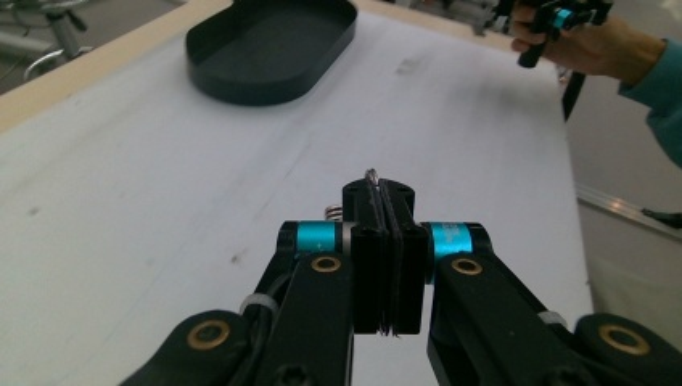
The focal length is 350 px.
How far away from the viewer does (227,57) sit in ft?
1.420

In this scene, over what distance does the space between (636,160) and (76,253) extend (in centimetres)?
206.8

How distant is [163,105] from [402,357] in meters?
0.324

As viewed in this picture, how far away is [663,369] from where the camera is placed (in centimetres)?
5.0

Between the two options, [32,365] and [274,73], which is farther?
[274,73]

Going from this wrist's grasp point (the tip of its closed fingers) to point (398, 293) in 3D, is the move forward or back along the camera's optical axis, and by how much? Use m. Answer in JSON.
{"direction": "back", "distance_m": 0.033}

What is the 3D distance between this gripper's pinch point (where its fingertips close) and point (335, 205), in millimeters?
185

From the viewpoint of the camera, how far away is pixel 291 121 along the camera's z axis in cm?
36.6

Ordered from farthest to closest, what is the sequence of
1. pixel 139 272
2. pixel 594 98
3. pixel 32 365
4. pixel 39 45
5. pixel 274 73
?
1. pixel 594 98
2. pixel 39 45
3. pixel 274 73
4. pixel 139 272
5. pixel 32 365

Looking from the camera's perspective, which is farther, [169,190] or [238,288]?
[169,190]

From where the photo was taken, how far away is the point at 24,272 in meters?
0.225

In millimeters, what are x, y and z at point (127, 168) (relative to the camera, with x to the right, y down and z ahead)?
(-181, -21, 294)

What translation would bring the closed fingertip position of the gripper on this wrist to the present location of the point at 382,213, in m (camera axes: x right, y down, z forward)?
(0.001, -0.002, -0.022)

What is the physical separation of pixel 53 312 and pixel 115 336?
0.140ft

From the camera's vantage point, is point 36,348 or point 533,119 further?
point 533,119

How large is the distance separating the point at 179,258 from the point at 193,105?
18.5cm

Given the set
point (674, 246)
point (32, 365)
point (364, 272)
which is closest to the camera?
point (364, 272)

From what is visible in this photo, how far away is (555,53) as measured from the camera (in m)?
0.415

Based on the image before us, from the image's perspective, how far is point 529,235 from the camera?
307mm

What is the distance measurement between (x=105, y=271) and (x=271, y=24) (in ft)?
1.344

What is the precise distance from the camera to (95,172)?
0.286 metres

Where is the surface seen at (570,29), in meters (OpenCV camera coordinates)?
(0.256, -0.182, 0.386)

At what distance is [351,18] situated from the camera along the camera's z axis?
52.1 cm

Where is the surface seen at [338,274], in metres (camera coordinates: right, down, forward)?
(0.000, 0.016, 0.068)

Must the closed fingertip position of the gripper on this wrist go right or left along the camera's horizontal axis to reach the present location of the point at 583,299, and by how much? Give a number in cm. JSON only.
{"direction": "right", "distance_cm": 17.8}

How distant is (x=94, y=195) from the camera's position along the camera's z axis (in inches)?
10.69

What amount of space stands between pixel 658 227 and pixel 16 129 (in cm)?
180.6
